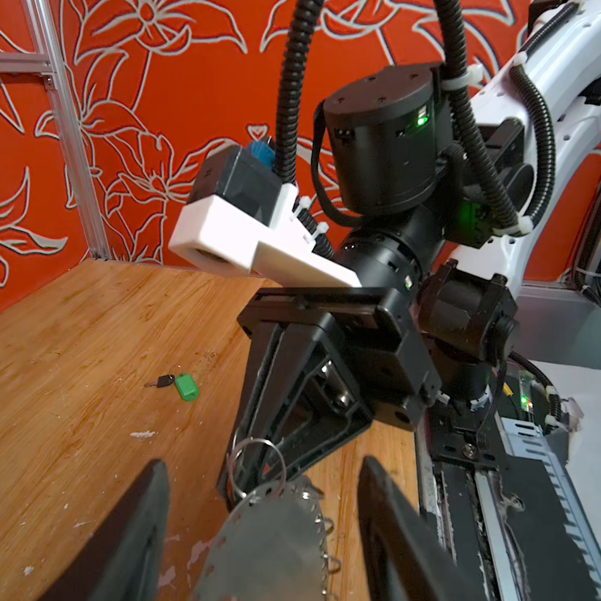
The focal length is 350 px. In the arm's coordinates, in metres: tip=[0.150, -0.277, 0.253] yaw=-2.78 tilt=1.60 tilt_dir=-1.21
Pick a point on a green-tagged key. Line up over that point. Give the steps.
Green-tagged key: pixel (186, 387)
Where the gripper would land: below the image
Gap right in the image ≈ -0.112 m
Gap up in the image ≈ 0.299 m
Image right, in the arm's axes = (cos(yaw), sin(yaw)) = (cos(-2.78), sin(-2.78)) = (-0.935, -0.354)
Image up, in the arm's axes = (-sin(yaw), cos(yaw)) = (0.354, -0.935)
Move = gap right × image right + gap up × image up = -0.112 × (-0.935, -0.354) + 0.299 × (0.354, -0.935) = (0.211, -0.240) m
Goal = tip + move = (0.150, -0.277) + (0.211, -0.240) = (0.361, -0.517) m
Distance to move = √(0.211² + (-0.240)²) = 0.320 m
Already lined up (within 0.02 m)? 0.320 ≥ 0.02, so no
